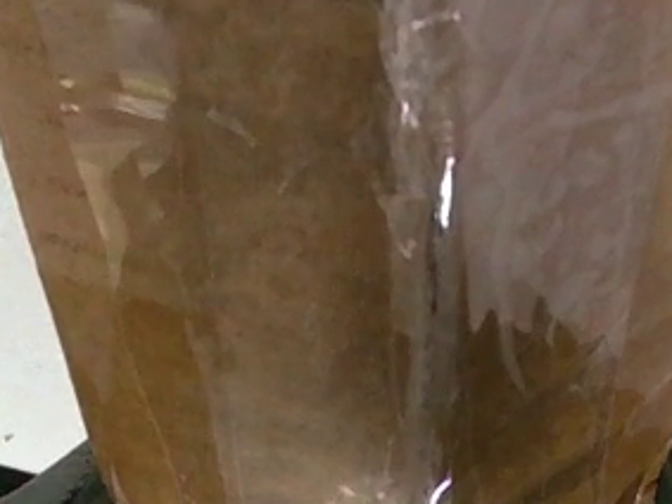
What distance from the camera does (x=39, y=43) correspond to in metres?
0.084

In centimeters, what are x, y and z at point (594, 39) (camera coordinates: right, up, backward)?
(2.1, 1.7, -8.2)

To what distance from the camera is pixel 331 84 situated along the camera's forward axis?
8.2cm

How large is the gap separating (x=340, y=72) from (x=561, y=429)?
0.048 metres

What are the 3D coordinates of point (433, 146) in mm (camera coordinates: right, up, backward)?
(8, 9, -85)

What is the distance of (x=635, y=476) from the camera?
11.6 centimetres

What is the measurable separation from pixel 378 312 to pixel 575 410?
0.090ft

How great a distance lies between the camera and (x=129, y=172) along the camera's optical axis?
0.089 meters

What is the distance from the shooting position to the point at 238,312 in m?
0.095

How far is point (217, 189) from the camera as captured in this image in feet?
0.290

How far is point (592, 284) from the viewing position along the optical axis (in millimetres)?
97

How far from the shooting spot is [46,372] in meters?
0.323

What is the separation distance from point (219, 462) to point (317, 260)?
2.8 cm

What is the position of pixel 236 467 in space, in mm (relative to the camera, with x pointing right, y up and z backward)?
(-10, -23, -107)

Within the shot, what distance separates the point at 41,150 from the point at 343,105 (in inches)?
1.04

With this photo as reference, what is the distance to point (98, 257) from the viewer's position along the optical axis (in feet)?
0.310
